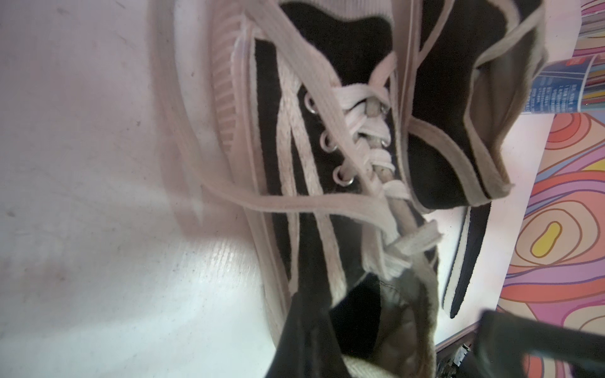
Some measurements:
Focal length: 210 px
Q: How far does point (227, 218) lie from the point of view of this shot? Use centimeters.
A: 11.8 cm
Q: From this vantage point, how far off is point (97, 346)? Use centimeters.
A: 9.5 cm
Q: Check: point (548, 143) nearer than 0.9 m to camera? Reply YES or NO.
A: YES
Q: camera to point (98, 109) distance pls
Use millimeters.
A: 81 mm
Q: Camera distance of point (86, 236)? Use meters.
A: 0.086 m
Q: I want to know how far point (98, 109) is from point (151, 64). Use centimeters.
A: 2.6 cm
